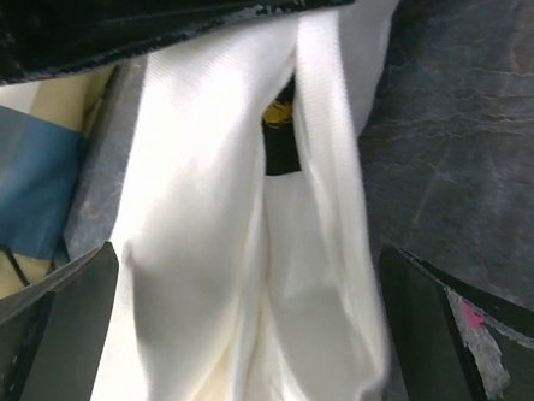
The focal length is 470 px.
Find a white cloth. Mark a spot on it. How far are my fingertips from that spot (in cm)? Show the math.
Where the fingertips would meet: at (249, 257), depth ≈ 14.9 cm
White cloth: at (248, 329), depth ≈ 14.9 cm
Forward = object depth − fingertip depth = 14.9 − 14.9 = 0.0 cm
Right of the fingertips ≈ 0.0 cm
Down from the fingertips ≈ 2.3 cm
Straight-line distance = √(forward² + right² + down²) = √(0.0² + 0.0² + 2.3²) = 2.3 cm
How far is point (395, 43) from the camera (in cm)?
22.4
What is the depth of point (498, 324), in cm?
8.4
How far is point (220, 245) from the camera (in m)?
0.130
